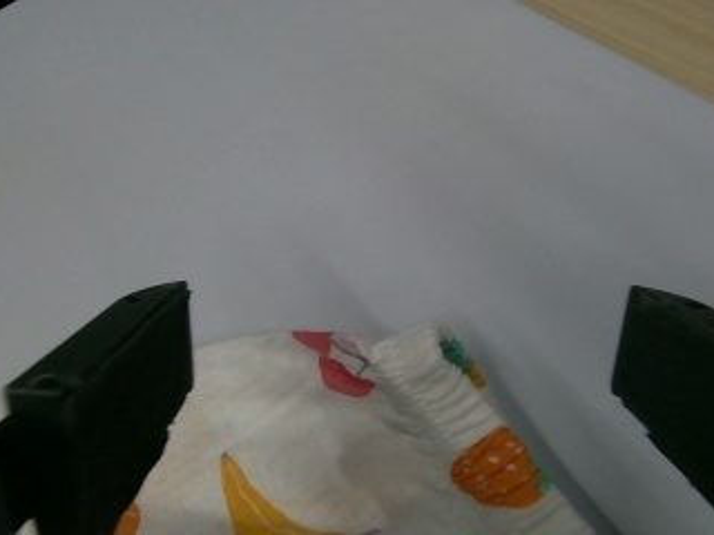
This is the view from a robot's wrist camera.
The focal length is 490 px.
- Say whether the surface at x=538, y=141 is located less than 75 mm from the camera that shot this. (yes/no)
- no
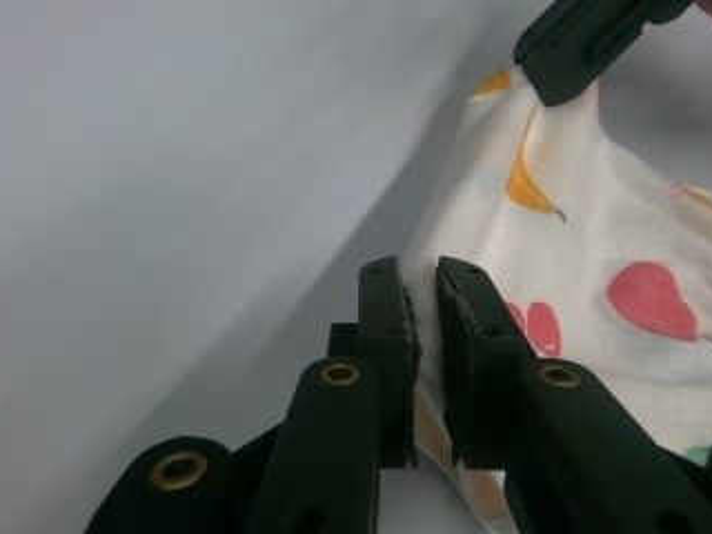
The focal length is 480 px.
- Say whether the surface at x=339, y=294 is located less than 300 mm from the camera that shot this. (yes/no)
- yes
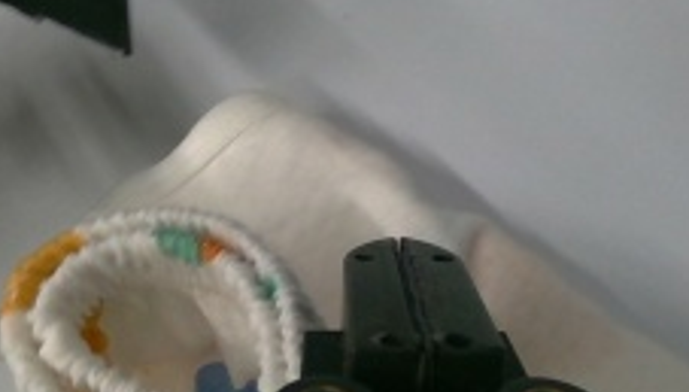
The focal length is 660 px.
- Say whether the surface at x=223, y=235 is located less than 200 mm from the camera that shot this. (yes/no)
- yes
